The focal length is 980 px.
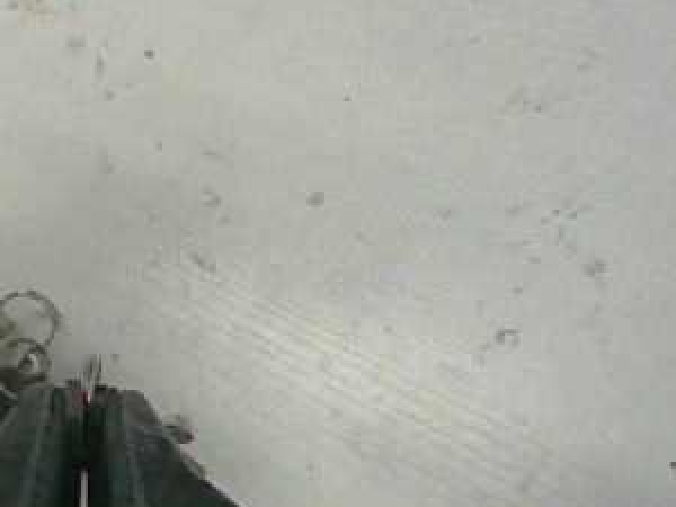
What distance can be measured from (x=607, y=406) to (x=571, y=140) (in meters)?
0.087

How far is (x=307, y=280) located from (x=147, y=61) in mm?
113

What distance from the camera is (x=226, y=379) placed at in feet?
1.086

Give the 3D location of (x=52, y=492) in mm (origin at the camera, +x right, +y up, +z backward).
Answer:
(-31, -26, -102)

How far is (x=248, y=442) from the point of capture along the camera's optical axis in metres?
0.323

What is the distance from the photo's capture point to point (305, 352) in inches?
13.02

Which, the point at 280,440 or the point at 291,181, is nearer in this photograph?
the point at 280,440

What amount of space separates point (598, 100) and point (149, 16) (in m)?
0.167

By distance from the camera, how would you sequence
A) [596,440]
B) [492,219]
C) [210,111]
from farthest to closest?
[210,111], [492,219], [596,440]

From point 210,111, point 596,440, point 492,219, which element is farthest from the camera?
point 210,111

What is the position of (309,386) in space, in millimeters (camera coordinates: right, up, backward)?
(-10, -44, -327)

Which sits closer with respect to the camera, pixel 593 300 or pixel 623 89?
pixel 593 300

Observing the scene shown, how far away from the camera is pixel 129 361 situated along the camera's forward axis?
0.338 m

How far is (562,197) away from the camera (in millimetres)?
337

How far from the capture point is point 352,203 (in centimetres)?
34.6

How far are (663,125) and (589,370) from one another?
0.084m

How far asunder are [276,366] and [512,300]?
3.03 inches

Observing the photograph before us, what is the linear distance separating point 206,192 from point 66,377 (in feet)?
0.275

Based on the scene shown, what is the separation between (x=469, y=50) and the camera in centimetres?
36.1

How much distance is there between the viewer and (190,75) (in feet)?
1.229

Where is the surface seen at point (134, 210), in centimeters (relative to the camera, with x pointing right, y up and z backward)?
(-7.5, 1.6, -35.8)

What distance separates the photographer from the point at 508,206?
339 millimetres

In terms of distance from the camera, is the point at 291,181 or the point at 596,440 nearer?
the point at 596,440
